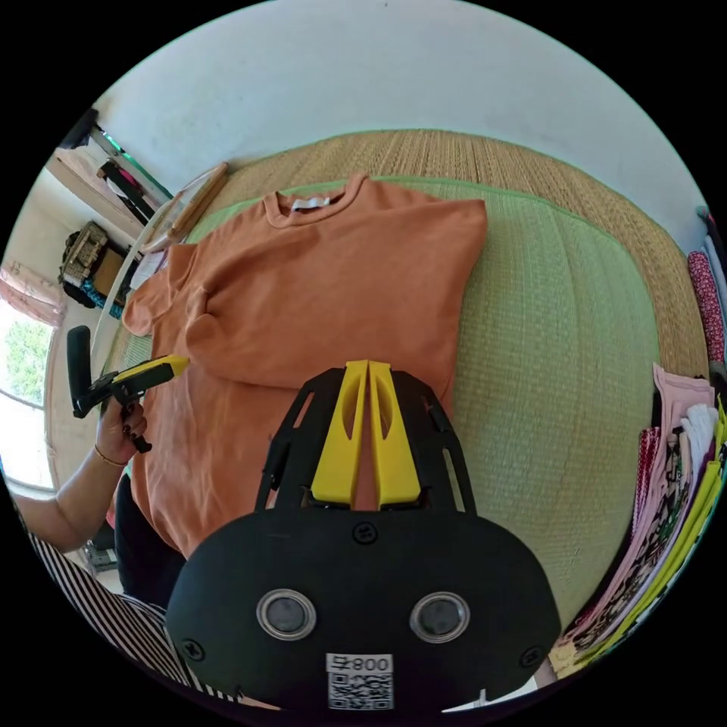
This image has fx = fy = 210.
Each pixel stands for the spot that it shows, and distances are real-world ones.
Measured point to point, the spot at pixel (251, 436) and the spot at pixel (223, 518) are 14 centimeters apart.
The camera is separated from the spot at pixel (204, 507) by 22 centimeters.
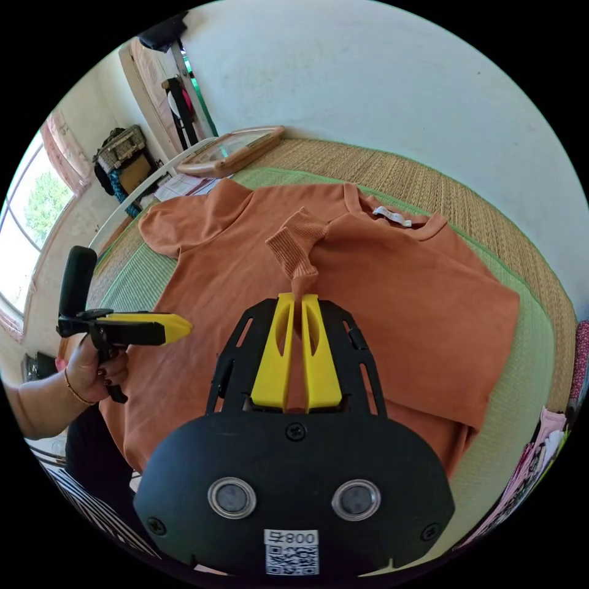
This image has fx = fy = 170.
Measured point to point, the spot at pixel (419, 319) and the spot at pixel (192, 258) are 38 centimeters apart.
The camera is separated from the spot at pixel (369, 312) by 21 centimeters.
